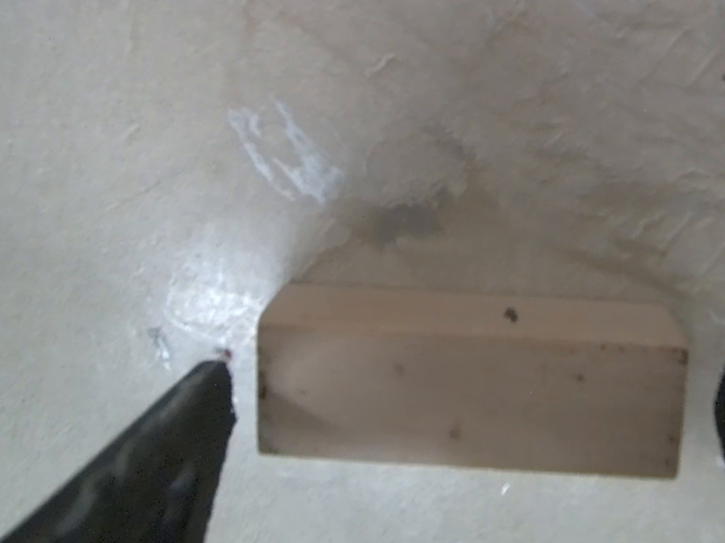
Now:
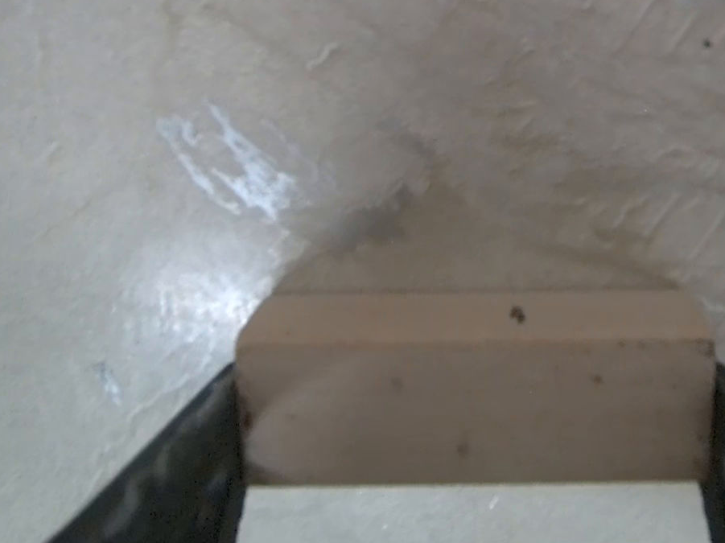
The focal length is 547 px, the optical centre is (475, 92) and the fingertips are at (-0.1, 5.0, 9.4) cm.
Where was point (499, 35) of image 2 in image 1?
[539, 57]
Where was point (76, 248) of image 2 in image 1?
[144, 221]
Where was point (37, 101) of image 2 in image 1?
[123, 86]
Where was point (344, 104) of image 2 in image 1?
[396, 108]
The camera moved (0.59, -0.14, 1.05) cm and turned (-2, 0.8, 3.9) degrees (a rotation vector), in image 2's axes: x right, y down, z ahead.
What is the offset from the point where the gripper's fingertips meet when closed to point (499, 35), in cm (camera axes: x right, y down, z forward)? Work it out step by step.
Match in image 1: (539, 57)
Lens distortion: small
Without the rotation = (539, 57) rotated by (2, -0.8, -3.9) degrees = (528, 34)
Shift in x = 528 - 499 = 29 px
Pixels from centre = 528 - 475 = 53 px
Depth = (focal length * move right - pixels from centre * move ahead) / shift = (547 * 0.59 - 53 * 1.05) / 29 = (322.73 - 55.65) / 29 = 267.08 / 29 = 9.2 cm
Right of the camera = (x - centre x) * depth / focal length = (499 - 475) * 9.2 / 547 = 0.4 cm
Down from the camera = (y - centre y) * depth / focal length = (35 - 92) * 9.2 / 547 = -1.0 cm
Offset = (right, down, depth) - fingertips = (0.4, -1.0, 9.2) - (-0.1, 5.0, 9.4) = (0.5, -6.0, -0.2) cm
Between the fingers? no
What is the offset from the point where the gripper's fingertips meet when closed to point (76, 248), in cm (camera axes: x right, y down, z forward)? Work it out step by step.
Match in image 1: (144, 221)
Lens distortion: small
Without the rotation = (144, 221) rotated by (2, -0.8, -3.9) degrees = (145, 224)
Shift in x = 145 - 76 = 69 px
Pixels from centre = 145 - 475 = -330 px
Depth = (focal length * move right - pixels from centre * move ahead) / shift = (547 * 0.59 - (-330) * 1.05) / 69 = (322.73 - (-346.5)) / 69 = 669.23 / 69 = 9.7 cm
Right of the camera: about -7.1 cm
Down from the camera: about 2.6 cm
Offset = (right, down, depth) - fingertips = (-7.1, 2.6, 9.7) - (-0.1, 5.0, 9.4) = (-7.0, -2.4, 0.3) cm
Between the fingers? no
